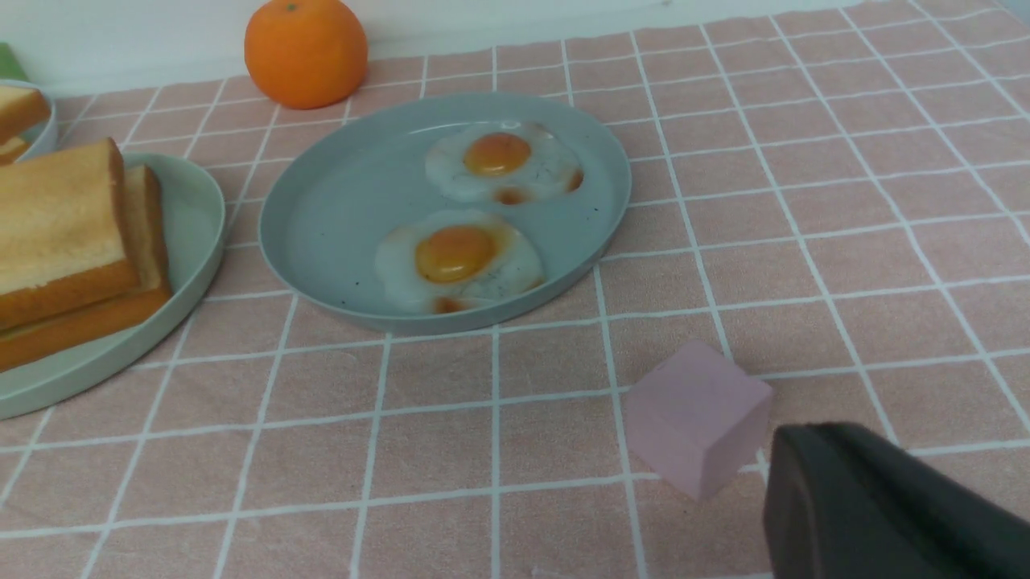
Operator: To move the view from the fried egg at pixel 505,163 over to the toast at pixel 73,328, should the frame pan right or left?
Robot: left
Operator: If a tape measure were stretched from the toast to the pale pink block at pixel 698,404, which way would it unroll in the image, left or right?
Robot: right
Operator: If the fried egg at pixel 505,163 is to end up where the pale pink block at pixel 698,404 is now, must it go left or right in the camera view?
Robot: right
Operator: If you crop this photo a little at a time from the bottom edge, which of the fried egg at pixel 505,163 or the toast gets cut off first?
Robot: the toast
